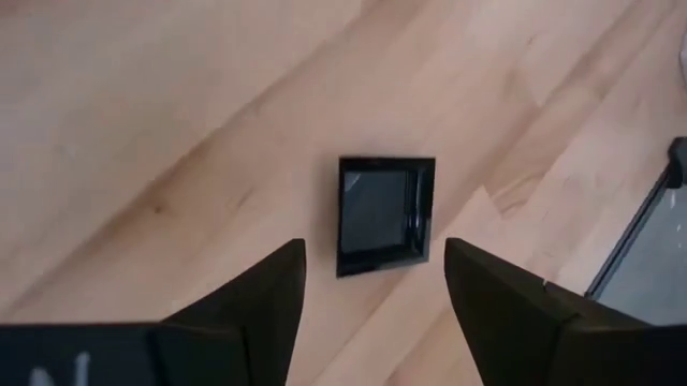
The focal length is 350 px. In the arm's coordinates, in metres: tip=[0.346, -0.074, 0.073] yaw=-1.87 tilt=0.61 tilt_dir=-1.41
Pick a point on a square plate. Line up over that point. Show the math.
Square plate: at (383, 214)
Where the gripper would land: (285, 222)
Offset right in the picture ≈ 0.056 m
Offset up in the picture ≈ 0.001 m
Picture right, in the arm's axes = (cos(yaw), sin(yaw)) = (cos(-1.87), sin(-1.87)) = (-0.295, -0.956)
Picture up, in the arm's axes = (-sin(yaw), cos(yaw)) = (0.956, -0.295)
Move = offset right × picture right + offset up × picture up = 0.056 × (-0.295, -0.956) + 0.001 × (0.956, -0.295) = (-0.016, -0.054) m
Goal = tip + move = (0.346, -0.074) + (-0.016, -0.054) = (0.330, -0.128) m
Length of the move = √((-0.016)² + (-0.054)²) = 0.056 m
Lined up already (within 0.02 m)? 0.056 ≥ 0.02, so no
